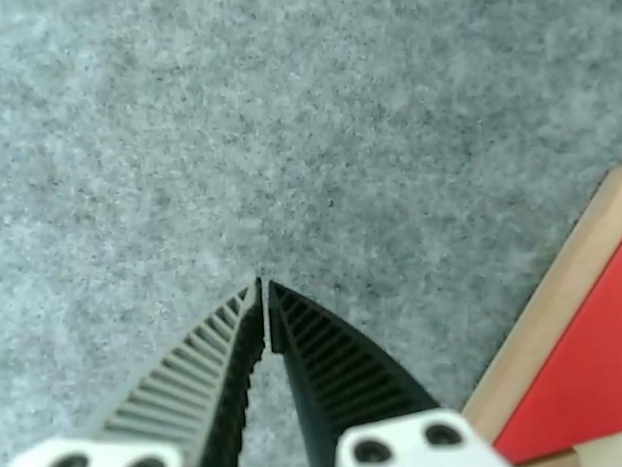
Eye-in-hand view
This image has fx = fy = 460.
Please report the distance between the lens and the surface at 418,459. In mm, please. Roughly 70 mm.
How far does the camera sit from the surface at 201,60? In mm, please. 142 mm or so.
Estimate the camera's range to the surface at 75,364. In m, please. It's roughly 0.151 m from the lens.
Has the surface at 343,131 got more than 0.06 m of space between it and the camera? yes
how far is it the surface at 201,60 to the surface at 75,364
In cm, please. Straight line: 10.6 cm.
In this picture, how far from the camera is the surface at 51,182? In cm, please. 14.5 cm.
